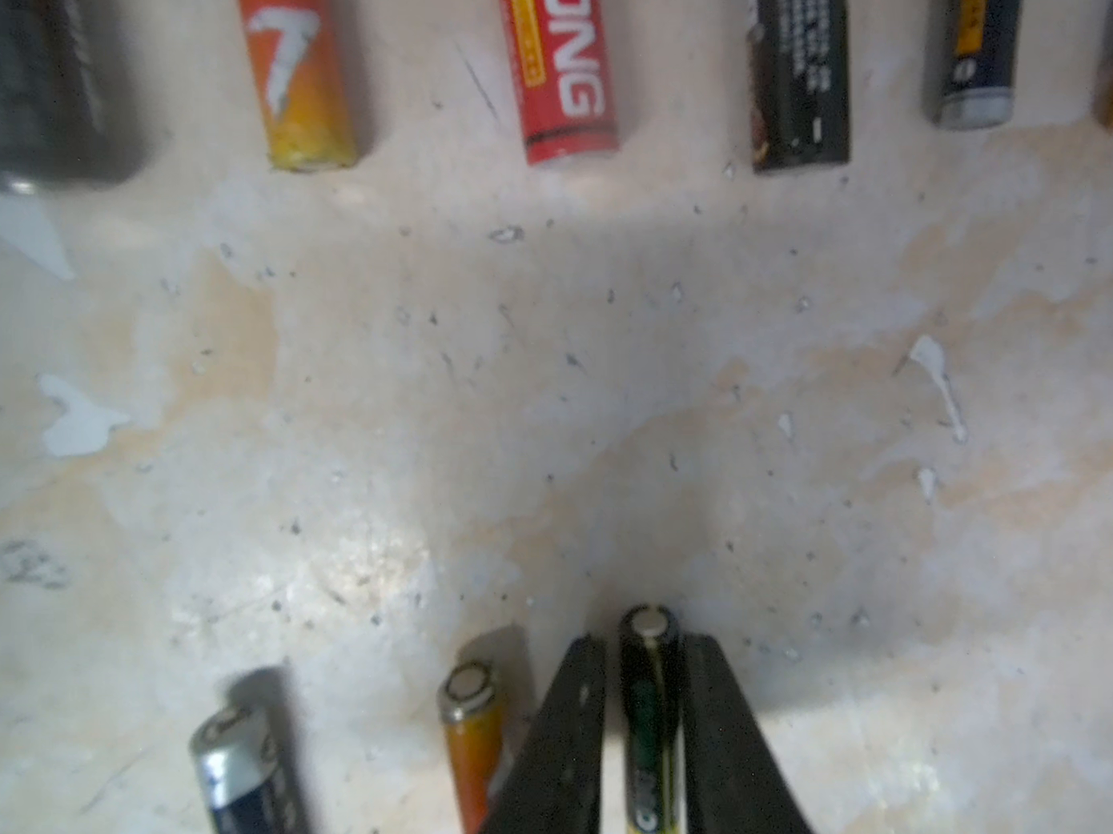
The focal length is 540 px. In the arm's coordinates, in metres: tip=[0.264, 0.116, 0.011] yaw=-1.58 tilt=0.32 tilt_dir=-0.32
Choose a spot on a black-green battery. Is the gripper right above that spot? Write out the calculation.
Black-green battery: pixel (651, 733)
Where the gripper would land: (646, 676)
Gap right in the image ~ 0.000 m
Gap up in the image ~ -0.006 m
Image right, in the arm's axes = (cos(yaw), sin(yaw)) = (cos(-1.58), sin(-1.58)) = (-0.009, -1.000)
Image up, in the arm's axes = (-sin(yaw), cos(yaw)) = (1.000, -0.009)
Move = gap right * image right + gap up * image up = 0.000 * (-0.009, -1.000) + (-0.006) * (1.000, -0.009) = (-0.006, 0.000) m
New position = tip + move = (0.264, 0.116) + (-0.006, 0.000) = (0.258, 0.116) m
Distance to move = sqrt((-0.006)**2 + 0.000**2) = 0.006 m
Lined up (within 0.02 m)? 0.006 < 0.02, so yes
